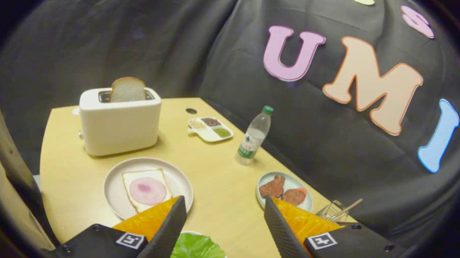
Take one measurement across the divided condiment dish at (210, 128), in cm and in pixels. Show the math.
True size ~ 17.8 cm
Opposite edges: (188, 130), (231, 130)
Size in pixels = 231 - 188 = 43 px
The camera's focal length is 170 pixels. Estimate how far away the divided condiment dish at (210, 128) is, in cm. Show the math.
Distance from the camera = focal length * true size / size in pixels = 170 * 17.8 / 43 = 70.4 cm
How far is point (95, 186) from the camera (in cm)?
27.9
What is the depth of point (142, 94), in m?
0.392
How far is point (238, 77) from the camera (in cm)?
81.6
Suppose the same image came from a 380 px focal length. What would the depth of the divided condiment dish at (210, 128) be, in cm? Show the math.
Distance from the camera = focal length * true size / size in pixels = 380 * 17.8 / 43 = 157.3 cm
